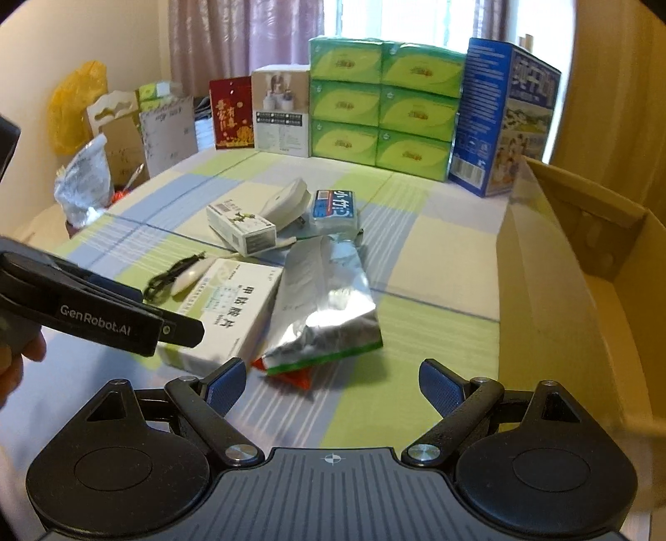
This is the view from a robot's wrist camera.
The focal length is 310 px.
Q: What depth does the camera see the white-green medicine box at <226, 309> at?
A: I'd say 9.7 in.
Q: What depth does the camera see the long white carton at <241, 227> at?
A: I'd say 12.3 in.
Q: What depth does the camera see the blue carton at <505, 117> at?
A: I'd say 15.1 in.
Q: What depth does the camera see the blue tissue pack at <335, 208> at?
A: I'd say 14.2 in.
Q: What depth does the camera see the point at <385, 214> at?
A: I'd say 16.4 in.
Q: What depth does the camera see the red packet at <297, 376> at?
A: I'd say 8.4 in.
